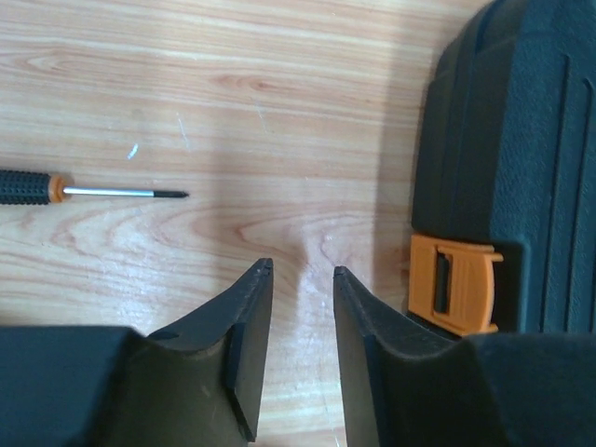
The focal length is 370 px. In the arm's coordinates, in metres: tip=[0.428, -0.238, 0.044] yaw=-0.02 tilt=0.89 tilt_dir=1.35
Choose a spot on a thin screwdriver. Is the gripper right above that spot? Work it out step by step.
Thin screwdriver: at (21, 188)
Going straight down, the gripper lands at: (289, 264)
Offset right in the picture ~ -0.109 m
Offset up in the picture ~ 0.031 m
Picture right, in the arm's axes = (cos(yaw), sin(yaw)) = (cos(-0.02), sin(-0.02)) = (1.000, -0.020)
Picture up, in the arm's axes = (-sin(yaw), cos(yaw)) = (0.020, 1.000)
Move = offset right * picture right + offset up * picture up = -0.109 * (1.000, -0.020) + 0.031 * (0.020, 1.000) = (-0.108, 0.033) m
New position = tip + move = (0.428, -0.238) + (-0.108, 0.033) = (0.320, -0.205) m
Length of the move = sqrt((-0.108)**2 + 0.033**2) = 0.113 m
Lined up (within 0.02 m)? 0.113 >= 0.02, so no
